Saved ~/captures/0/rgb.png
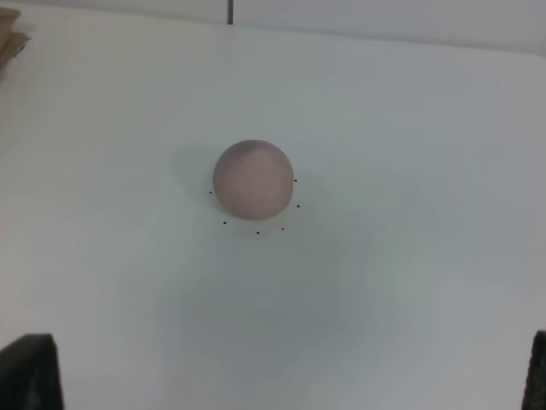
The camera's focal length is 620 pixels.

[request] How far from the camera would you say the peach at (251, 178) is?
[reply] 48.3 cm
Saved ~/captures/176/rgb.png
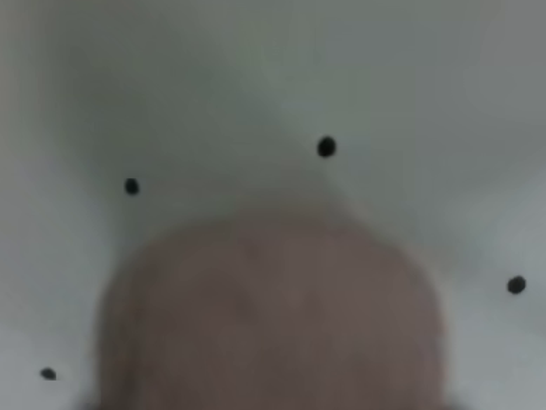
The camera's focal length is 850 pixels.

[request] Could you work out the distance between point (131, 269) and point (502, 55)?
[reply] 7.2 cm
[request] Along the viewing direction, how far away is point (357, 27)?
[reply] 14.0 cm
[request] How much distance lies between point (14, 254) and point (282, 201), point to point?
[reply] 4.9 cm
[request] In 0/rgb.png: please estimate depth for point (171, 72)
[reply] 64.8 cm
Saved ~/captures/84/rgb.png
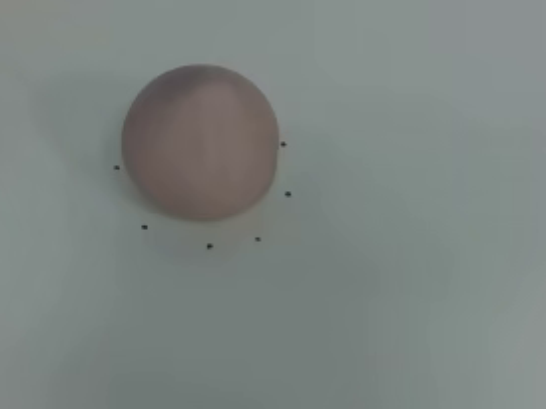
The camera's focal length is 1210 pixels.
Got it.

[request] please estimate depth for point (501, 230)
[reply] 52.2 cm
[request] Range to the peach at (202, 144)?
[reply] 48.2 cm
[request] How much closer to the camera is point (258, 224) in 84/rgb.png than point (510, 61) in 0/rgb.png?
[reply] 17.6 cm
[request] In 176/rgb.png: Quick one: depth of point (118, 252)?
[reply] 15.0 cm
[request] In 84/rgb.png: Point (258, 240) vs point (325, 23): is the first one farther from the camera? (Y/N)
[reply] N
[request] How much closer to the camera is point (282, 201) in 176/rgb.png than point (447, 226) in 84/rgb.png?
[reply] 37.5 cm
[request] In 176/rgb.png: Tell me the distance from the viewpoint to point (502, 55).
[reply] 14.1 cm
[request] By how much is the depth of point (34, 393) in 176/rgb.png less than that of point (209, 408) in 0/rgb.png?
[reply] 24.7 cm
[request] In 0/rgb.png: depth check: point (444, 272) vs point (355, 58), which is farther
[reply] point (355, 58)
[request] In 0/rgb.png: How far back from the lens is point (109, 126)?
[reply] 58.6 cm
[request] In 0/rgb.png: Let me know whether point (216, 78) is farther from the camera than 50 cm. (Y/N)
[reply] Y
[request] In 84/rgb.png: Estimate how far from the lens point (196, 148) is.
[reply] 48.3 cm
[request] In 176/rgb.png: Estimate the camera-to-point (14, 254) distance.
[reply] 15.1 cm
